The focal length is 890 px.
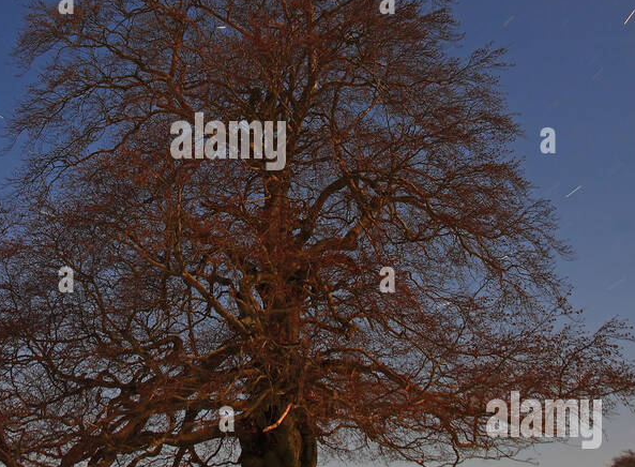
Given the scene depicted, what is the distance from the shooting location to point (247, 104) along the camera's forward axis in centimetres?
1523

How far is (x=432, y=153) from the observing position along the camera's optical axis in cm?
1460

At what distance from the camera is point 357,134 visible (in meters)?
14.0

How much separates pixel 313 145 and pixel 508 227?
135 inches

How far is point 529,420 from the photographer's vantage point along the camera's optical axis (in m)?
13.7

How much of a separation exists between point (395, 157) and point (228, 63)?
3.05m

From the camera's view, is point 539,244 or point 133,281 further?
point 539,244

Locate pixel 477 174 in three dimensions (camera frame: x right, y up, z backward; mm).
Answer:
(2585, 989, -14817)

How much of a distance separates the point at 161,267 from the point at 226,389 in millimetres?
1931

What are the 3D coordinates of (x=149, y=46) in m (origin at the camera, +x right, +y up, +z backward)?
(-2.87, 3.20, -14.81)

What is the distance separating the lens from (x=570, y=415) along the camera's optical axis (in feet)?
45.6

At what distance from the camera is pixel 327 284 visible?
13549 mm

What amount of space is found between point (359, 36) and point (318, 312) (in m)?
4.58

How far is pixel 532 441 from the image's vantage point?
1391 centimetres

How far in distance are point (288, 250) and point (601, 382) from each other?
5525 mm

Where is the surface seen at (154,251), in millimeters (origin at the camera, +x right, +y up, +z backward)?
(-2314, -247, -12426)

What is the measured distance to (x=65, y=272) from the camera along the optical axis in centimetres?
1331

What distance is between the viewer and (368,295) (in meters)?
13.2

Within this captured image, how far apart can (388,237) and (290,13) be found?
3988mm

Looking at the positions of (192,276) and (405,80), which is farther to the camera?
(405,80)
